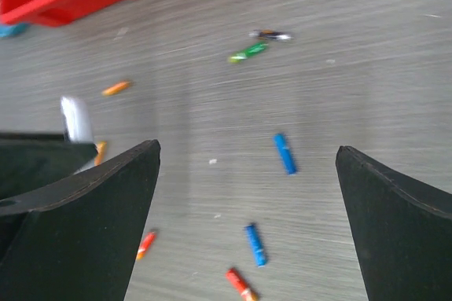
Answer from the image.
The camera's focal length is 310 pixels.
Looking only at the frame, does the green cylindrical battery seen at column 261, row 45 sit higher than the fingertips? Yes.
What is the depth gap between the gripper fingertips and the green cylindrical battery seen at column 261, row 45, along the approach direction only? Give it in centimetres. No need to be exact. 19cm.
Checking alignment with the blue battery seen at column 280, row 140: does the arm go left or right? Right.
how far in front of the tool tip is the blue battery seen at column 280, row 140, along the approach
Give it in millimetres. 98mm.
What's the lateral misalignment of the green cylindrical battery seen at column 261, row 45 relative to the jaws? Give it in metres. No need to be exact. 0.01m right.
